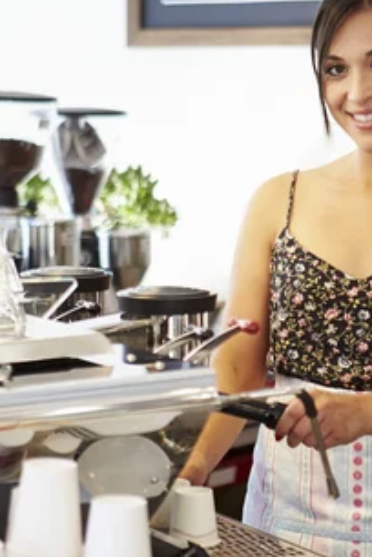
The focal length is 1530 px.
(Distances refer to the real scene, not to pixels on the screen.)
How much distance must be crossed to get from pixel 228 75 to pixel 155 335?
1819 millimetres

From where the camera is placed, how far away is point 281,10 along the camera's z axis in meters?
3.66

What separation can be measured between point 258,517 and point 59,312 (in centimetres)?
45

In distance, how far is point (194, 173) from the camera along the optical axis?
12.7 ft

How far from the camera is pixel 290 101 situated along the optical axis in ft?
12.1

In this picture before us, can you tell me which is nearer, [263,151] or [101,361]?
[101,361]

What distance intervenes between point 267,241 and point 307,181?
0.40 ft

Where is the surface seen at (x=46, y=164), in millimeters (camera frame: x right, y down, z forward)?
(-371, -303, 4084)

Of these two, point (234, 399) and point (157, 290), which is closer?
point (234, 399)

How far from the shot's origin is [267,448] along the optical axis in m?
2.37

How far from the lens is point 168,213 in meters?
3.68

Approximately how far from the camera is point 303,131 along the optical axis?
3.68 meters

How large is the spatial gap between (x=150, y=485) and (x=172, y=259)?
7.54 feet

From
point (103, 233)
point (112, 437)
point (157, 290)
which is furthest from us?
point (103, 233)

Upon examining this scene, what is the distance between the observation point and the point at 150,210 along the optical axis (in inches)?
144

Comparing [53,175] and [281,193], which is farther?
[53,175]

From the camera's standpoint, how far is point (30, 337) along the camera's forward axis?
170cm

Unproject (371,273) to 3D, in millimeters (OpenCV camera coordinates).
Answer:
(285, -7, 2351)

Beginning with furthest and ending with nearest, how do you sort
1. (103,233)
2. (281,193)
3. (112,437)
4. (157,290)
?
(103,233) > (281,193) > (157,290) > (112,437)

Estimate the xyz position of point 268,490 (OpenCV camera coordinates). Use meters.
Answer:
(0.13, 0.33, 2.36)

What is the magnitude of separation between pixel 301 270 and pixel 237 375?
19 centimetres

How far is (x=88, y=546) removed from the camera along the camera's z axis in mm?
1341

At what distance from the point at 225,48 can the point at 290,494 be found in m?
1.69
